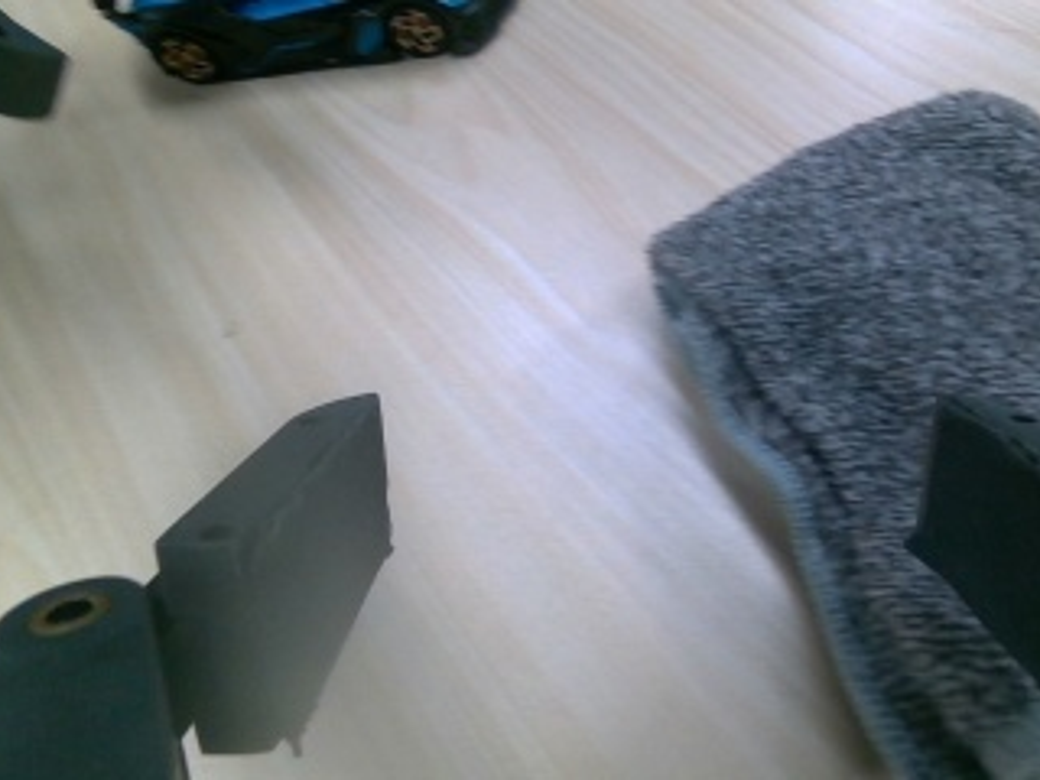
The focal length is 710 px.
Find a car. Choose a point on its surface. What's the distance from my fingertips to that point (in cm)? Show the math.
Where the fingertips would meet: pixel (646, 430), depth ≈ 11.2 cm
Car: pixel (209, 40), depth ≈ 25.4 cm
Ahead = object depth - fingertip depth = 25.4 - 11.2 = 14.2 cm
Right of the fingertips ≈ -14.7 cm
Down from the fingertips ≈ -13.3 cm
Straight-line distance = √(ahead² + right² + down²) = √(14.2² + (-14.7)² + (-13.3)²) = 24.4 cm
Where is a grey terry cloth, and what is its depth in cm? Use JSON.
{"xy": [934, 264], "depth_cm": 15.0}
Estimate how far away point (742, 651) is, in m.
0.155
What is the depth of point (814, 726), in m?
0.146
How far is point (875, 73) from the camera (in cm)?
22.8
